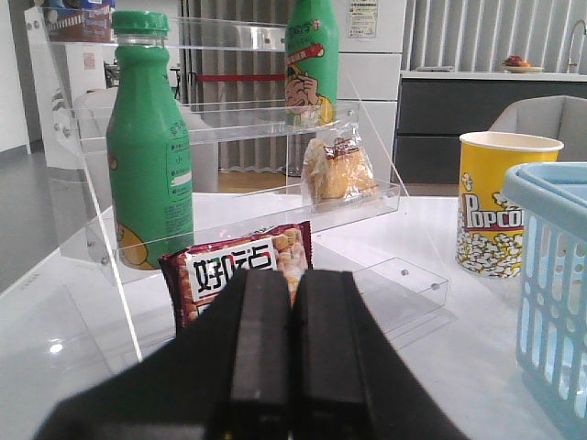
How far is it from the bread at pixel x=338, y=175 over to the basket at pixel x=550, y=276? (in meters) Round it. Approximately 0.23 m
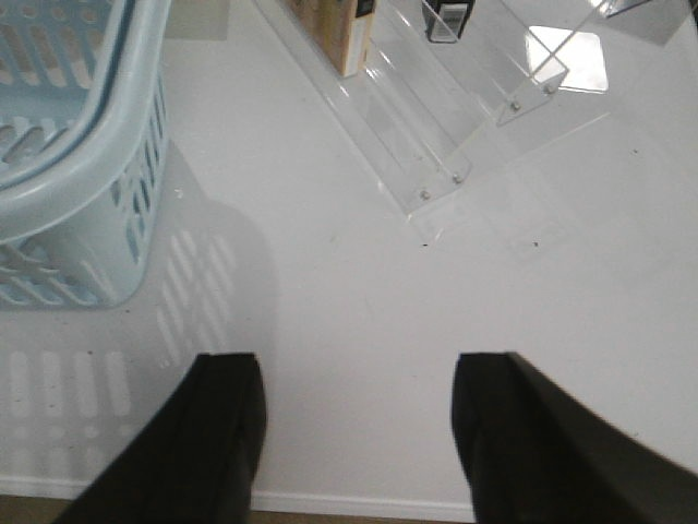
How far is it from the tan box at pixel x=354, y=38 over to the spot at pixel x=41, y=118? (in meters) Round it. Approximately 0.25 m
